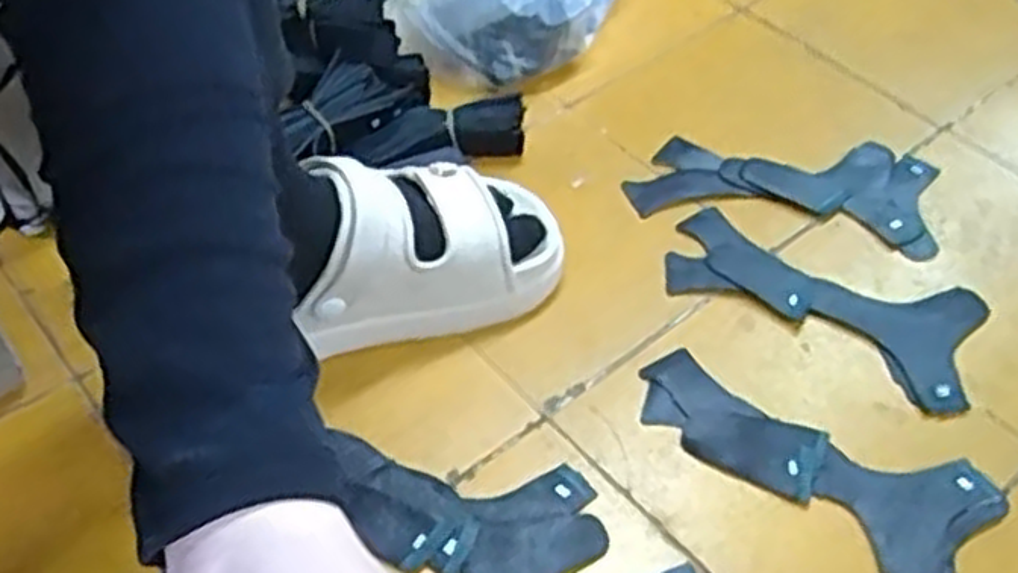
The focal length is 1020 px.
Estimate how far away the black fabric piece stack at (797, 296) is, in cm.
65.5
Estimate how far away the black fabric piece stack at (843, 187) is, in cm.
71.6
